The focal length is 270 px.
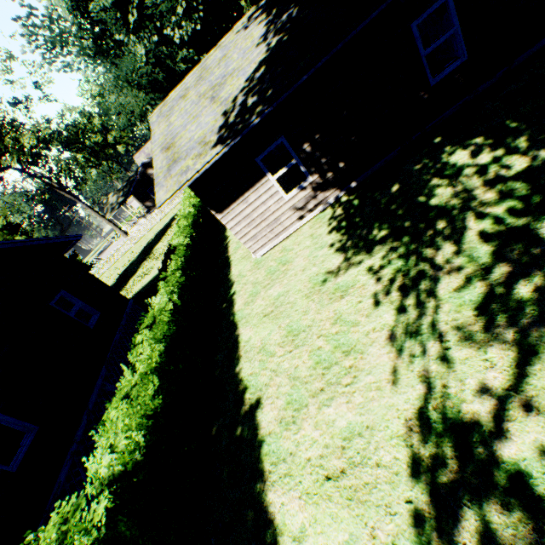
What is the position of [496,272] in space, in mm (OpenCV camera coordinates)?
(3464, -7, 4223)

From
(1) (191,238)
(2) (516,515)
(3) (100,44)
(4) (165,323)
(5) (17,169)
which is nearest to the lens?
(2) (516,515)

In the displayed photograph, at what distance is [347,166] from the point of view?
332 inches

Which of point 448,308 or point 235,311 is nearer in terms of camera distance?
point 448,308

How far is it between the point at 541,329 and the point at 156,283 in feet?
31.1

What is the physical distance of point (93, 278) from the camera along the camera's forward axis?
12.1 m

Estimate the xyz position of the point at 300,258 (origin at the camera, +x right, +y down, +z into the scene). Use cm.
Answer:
(82, -42, 809)

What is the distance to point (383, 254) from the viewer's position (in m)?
6.02

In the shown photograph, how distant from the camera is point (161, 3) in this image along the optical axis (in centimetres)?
1417

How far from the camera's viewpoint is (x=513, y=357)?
134 inches

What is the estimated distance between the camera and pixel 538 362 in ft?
10.6

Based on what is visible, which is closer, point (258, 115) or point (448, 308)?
point (448, 308)

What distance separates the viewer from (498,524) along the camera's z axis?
2639mm

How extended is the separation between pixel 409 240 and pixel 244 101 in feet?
17.4

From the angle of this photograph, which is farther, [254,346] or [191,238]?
[191,238]

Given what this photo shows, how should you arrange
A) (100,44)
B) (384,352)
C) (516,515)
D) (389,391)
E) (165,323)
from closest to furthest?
(516,515)
(389,391)
(384,352)
(165,323)
(100,44)

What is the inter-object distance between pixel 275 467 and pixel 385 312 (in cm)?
320

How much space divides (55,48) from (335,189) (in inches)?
878

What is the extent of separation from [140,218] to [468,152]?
51246 mm

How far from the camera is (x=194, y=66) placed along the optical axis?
1441 inches

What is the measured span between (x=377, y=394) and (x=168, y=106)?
12.0 metres

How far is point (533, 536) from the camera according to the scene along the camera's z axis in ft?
8.10

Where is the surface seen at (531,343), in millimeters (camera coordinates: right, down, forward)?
(3215, 882, 3379)
